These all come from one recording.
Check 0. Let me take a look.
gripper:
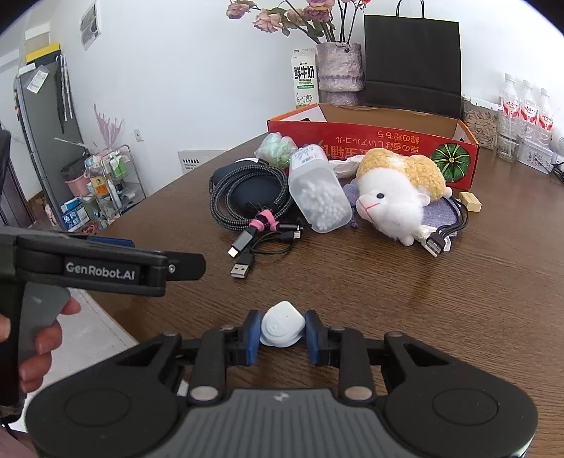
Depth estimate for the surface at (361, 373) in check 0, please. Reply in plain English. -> The surface at (361, 373) in check 0 sits about 6.4 cm away.
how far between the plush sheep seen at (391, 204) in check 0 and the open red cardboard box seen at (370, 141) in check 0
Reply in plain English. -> Estimated: 17.4 cm.
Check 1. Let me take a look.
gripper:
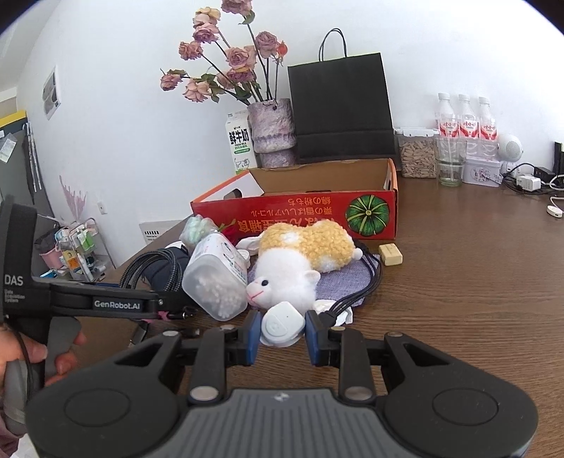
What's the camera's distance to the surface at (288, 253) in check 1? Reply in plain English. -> Its depth is about 24.5 cm.
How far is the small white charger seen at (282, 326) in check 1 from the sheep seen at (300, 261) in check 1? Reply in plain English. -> They're about 11.8 cm apart.
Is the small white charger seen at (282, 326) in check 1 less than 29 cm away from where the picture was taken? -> yes
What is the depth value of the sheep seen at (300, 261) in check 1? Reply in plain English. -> 23.9 cm or so.
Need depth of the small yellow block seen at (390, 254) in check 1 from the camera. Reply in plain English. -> 28.2 cm from the camera.
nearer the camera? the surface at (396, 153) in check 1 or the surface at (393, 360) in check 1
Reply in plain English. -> The surface at (393, 360) in check 1 is closest.
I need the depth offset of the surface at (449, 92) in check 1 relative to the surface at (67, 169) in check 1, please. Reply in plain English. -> About -84.8 cm.
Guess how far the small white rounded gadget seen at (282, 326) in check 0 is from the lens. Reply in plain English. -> I'd estimate 12.9 cm.
